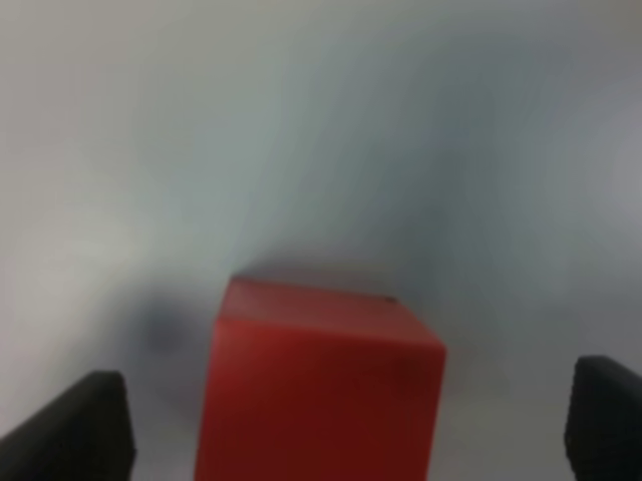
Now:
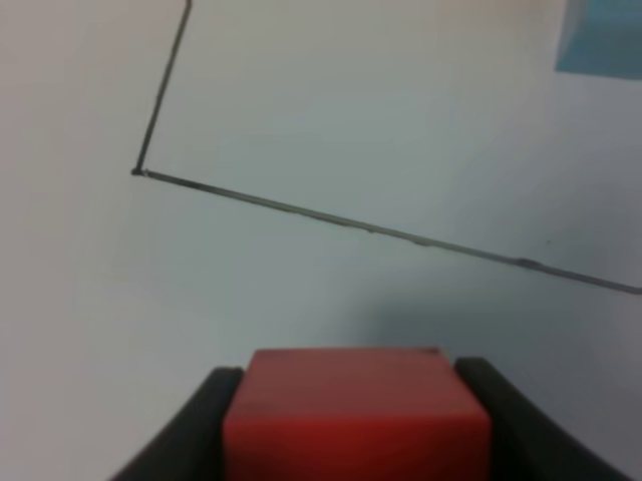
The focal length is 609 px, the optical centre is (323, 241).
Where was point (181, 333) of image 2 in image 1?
out of view
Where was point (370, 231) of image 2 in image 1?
out of view
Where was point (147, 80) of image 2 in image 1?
out of view
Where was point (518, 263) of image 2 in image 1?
out of view
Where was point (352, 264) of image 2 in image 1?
out of view
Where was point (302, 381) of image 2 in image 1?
moved
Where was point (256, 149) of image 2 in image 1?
out of view
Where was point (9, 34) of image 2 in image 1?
out of view
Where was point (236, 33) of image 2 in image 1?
out of view
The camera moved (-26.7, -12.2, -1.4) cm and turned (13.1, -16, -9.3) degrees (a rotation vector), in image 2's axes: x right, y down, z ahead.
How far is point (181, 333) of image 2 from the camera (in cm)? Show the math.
In image 1: out of view, so can't triangulate
Depth by eye: about 23.0 cm
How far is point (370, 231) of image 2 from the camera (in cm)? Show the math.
In image 1: out of view, so can't triangulate
Depth by eye: about 22.2 cm
